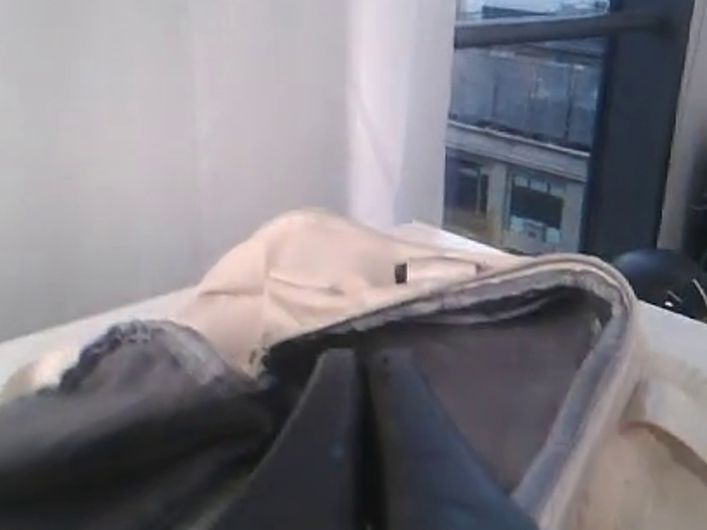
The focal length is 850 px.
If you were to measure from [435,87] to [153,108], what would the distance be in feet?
1.281

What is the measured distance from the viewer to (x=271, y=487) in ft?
0.273

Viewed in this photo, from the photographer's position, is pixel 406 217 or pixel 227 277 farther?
pixel 406 217

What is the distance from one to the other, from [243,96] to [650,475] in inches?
24.78

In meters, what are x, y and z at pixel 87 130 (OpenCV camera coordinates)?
(-0.240, -0.121, 0.762)

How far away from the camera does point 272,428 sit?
0.456 m

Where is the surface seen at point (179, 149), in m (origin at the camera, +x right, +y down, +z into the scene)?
(-0.174, -0.115, 0.844)

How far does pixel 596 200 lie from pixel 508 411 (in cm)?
227.3

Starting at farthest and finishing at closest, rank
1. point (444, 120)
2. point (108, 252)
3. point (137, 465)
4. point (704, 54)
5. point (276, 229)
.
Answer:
point (704, 54) → point (444, 120) → point (108, 252) → point (276, 229) → point (137, 465)

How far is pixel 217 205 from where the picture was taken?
908 millimetres

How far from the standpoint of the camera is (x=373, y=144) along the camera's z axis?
1.044 metres

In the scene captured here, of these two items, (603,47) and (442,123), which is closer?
(442,123)

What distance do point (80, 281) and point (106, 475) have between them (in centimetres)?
47.7

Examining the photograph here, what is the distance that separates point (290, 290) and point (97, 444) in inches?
5.62

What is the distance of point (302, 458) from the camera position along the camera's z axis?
3.49 inches

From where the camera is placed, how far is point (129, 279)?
86.2 centimetres

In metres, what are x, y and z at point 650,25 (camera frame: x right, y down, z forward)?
(0.802, -0.647, 2.261)

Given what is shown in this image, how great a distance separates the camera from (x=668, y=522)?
342mm

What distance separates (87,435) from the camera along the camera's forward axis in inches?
14.29

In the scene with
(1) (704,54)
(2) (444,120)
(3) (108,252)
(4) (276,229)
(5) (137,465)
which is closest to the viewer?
(5) (137,465)

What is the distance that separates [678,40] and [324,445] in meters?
2.392

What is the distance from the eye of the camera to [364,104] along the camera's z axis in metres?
1.013
